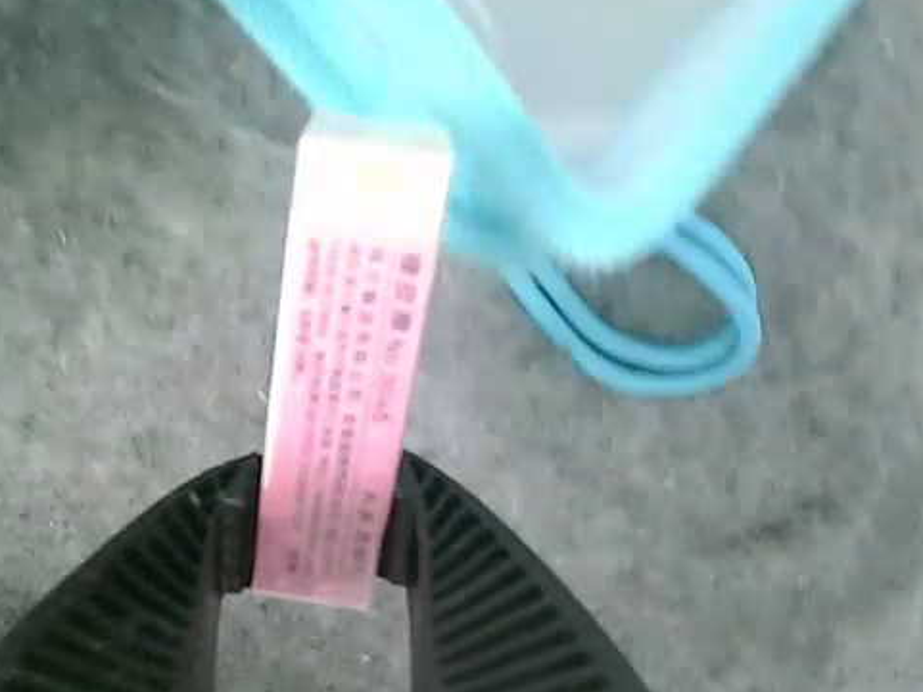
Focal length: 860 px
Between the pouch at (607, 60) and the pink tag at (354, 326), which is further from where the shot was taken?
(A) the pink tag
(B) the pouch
(B)

